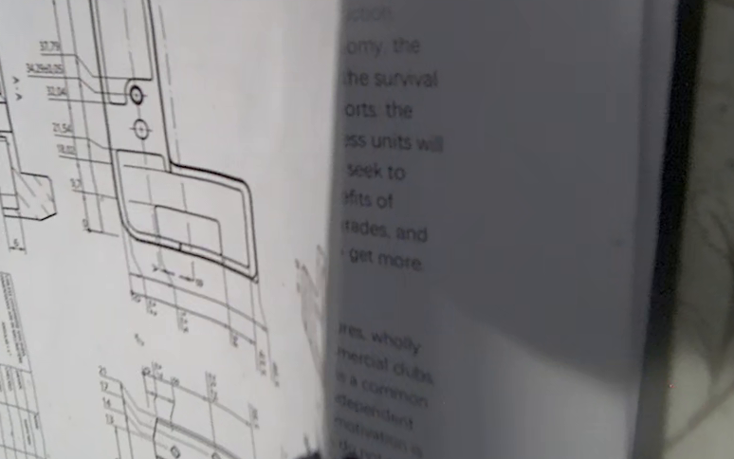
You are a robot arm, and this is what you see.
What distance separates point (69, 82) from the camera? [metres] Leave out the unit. 0.147
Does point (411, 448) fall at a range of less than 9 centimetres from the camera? No.
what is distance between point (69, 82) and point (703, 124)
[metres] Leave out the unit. 0.133
